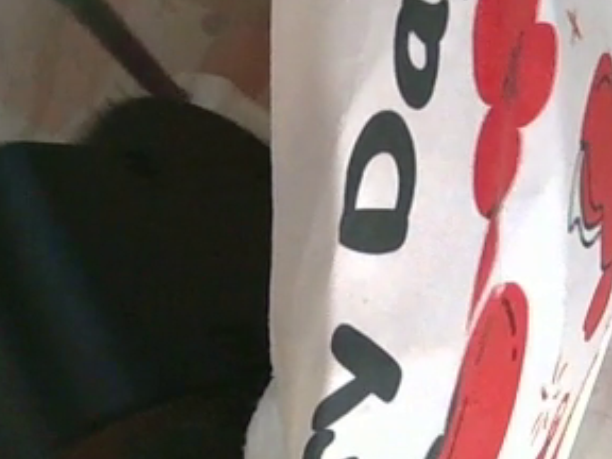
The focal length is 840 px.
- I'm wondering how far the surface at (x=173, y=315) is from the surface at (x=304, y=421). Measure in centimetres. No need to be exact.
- roughly 2 centimetres
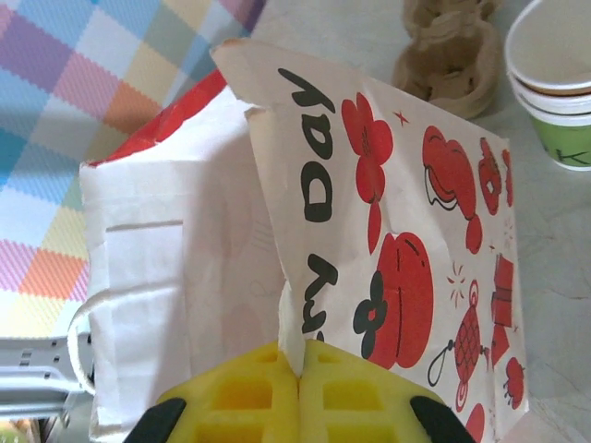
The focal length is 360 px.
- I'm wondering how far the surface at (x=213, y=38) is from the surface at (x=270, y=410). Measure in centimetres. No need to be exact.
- roughly 87 centimetres
